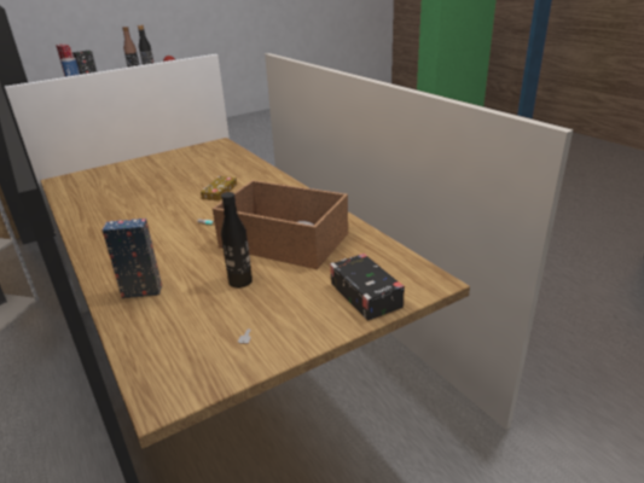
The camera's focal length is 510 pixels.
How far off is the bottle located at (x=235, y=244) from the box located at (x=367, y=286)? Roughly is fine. about 0.31 meters
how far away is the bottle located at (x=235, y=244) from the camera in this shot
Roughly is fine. about 1.15 meters
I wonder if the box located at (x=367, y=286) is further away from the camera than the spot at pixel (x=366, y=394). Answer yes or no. no
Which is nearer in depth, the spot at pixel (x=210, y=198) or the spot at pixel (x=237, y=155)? the spot at pixel (x=210, y=198)
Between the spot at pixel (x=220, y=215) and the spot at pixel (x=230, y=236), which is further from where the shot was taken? the spot at pixel (x=220, y=215)
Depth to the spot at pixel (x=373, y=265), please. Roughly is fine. about 1.17 meters
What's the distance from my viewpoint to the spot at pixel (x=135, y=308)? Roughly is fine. about 1.15 meters
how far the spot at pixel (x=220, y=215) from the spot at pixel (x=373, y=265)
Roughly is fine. about 0.43 meters
